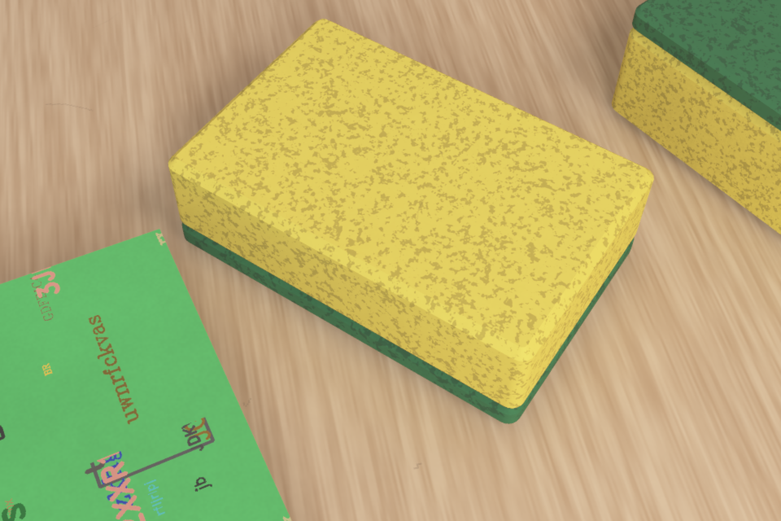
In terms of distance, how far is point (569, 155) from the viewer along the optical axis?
0.24 meters

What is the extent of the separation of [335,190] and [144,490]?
0.249 feet

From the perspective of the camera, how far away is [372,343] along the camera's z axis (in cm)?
24.1

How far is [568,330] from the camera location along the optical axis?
9.19 inches

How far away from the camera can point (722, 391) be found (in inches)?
9.38

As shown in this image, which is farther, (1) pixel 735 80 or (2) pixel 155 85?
(2) pixel 155 85

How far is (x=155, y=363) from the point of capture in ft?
0.70

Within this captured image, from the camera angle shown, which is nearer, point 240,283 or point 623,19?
point 240,283

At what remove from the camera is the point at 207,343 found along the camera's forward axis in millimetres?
217

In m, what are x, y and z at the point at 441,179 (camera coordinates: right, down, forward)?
(0.011, -0.018, 0.236)

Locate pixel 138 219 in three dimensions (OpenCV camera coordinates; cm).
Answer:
(-6.2, -1.0, 26.5)

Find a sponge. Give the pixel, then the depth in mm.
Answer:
(412, 212), 230 mm

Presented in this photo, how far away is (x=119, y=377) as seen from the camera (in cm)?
21.2

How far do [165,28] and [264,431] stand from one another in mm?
134

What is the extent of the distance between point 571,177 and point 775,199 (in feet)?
0.19

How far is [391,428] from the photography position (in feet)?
0.76

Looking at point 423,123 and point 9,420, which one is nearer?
point 9,420

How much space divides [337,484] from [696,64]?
0.425ft
